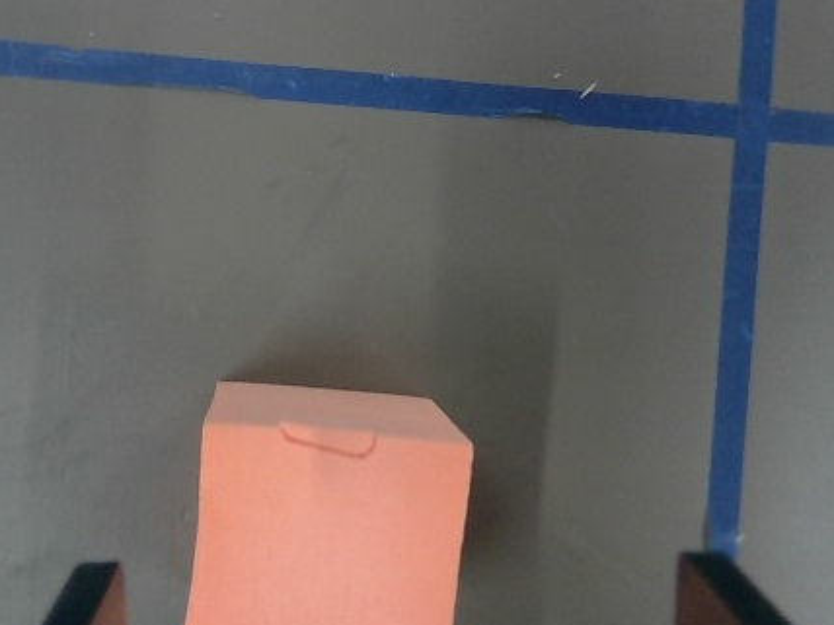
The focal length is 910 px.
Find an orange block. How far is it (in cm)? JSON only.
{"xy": [334, 493], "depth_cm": 20.1}
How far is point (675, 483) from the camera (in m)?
0.265
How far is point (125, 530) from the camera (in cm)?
25.8
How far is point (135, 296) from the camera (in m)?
0.255
